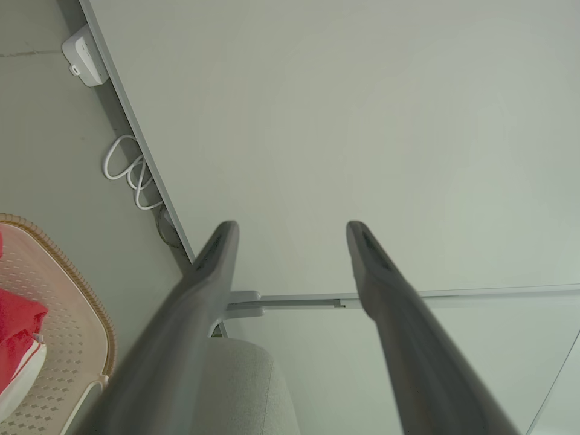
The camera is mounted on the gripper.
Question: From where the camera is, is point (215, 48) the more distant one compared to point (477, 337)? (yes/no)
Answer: No

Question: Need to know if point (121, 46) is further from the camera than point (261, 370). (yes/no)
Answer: No

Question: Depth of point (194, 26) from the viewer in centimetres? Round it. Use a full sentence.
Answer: Relative to the camera, point (194, 26) sits at a depth of 54 cm.

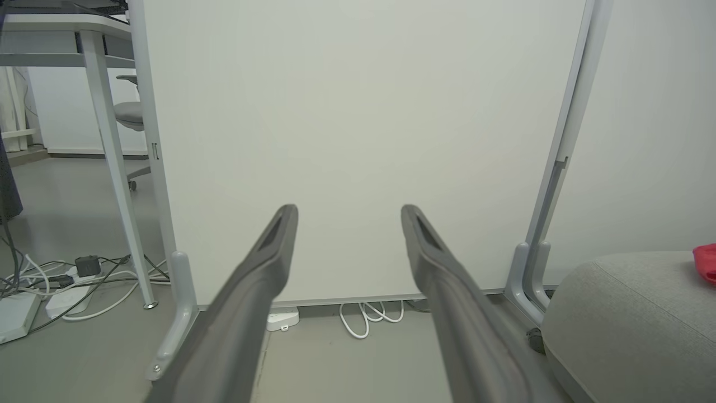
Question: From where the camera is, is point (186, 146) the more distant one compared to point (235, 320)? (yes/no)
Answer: Yes

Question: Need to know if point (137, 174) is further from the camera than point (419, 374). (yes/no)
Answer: Yes

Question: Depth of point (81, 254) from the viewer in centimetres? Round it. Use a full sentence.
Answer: Relative to the camera, point (81, 254) sits at a depth of 104 cm.

